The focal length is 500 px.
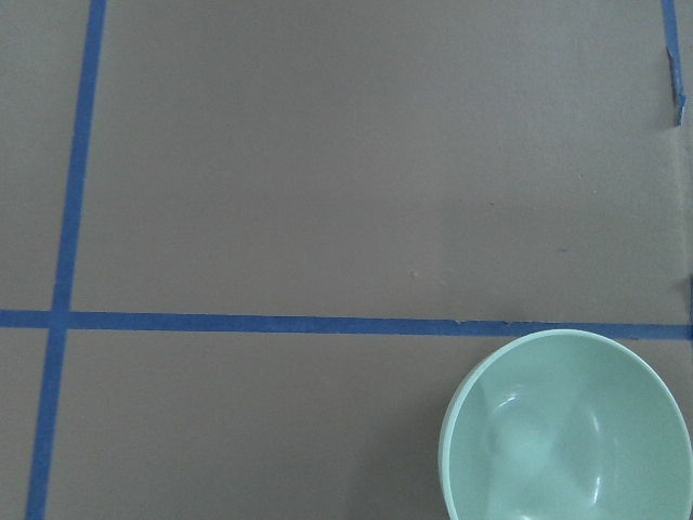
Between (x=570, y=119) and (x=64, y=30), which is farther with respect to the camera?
(x=570, y=119)

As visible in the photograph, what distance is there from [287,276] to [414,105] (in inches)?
5.55

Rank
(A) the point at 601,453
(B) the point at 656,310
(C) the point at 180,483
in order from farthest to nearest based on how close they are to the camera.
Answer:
(B) the point at 656,310, (A) the point at 601,453, (C) the point at 180,483

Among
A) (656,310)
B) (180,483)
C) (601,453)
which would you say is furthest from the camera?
(656,310)

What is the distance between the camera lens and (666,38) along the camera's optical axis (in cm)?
36.7

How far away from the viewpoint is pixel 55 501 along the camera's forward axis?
0.268 metres

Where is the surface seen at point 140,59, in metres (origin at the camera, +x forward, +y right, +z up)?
(0.313, -0.129, 0.127)

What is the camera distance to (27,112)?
0.297 meters

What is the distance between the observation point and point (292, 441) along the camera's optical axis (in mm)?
289

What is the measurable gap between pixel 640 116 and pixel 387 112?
7.17 inches

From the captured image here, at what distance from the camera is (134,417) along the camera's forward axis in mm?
280

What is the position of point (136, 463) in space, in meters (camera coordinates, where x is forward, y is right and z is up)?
(0.277, -0.116, -0.110)

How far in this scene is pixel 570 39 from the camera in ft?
1.169

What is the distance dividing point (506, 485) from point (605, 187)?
0.205 metres

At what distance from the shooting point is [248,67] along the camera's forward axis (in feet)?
1.053

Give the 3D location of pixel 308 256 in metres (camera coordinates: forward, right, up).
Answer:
(0.307, -0.024, 0.004)

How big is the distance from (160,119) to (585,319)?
0.968ft

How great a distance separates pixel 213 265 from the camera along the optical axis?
0.298 meters

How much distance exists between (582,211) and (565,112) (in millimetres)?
71

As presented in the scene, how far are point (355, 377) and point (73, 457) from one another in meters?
0.161

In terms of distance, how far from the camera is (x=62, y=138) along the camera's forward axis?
0.298 meters

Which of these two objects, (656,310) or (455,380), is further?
(656,310)

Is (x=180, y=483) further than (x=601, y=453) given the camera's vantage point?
No
